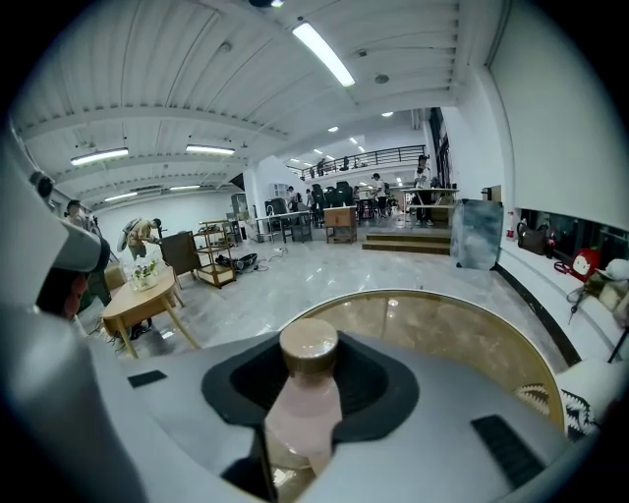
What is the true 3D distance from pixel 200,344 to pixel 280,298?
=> 0.7 m.
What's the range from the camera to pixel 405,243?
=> 2.2 m.
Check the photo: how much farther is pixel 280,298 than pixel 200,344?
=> 0.5 m.
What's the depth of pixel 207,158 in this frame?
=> 3.1 m.
